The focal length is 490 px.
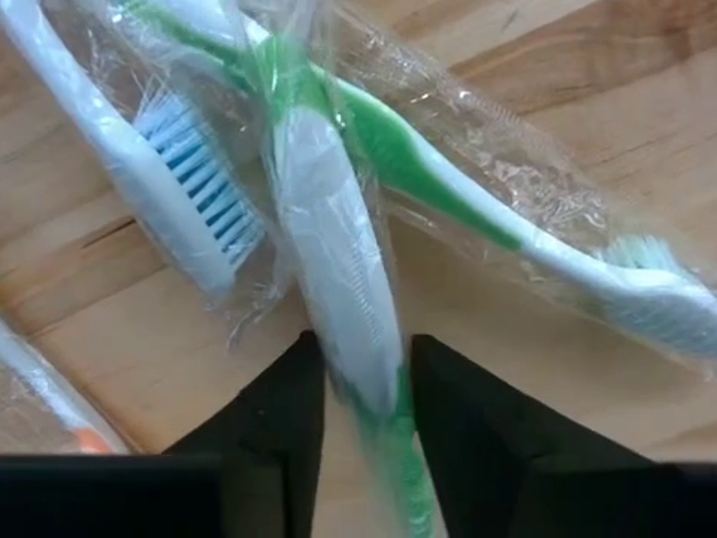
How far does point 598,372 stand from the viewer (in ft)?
0.332

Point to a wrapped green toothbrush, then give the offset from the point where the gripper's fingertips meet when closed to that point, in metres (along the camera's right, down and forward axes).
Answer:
[324, 224], offset (-0.007, -0.027, -0.034)

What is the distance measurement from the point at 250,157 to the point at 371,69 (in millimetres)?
23

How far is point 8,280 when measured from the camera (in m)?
0.086

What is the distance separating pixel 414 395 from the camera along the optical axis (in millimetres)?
98

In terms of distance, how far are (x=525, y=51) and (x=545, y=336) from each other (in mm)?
52

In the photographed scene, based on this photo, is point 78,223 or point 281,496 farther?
point 78,223

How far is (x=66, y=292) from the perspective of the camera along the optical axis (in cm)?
8.7

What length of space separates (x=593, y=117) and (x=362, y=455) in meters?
0.078

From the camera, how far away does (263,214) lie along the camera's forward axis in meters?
0.081

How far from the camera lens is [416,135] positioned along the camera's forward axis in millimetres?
75

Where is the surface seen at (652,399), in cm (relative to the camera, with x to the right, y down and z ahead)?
(6.1, 2.7, 10.6)

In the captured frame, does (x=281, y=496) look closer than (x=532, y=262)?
Yes

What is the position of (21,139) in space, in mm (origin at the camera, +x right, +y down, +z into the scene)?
(-56, -21, 75)

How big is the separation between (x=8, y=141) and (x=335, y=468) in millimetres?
91

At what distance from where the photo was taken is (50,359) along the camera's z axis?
9.1cm

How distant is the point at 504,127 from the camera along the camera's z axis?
7.8cm
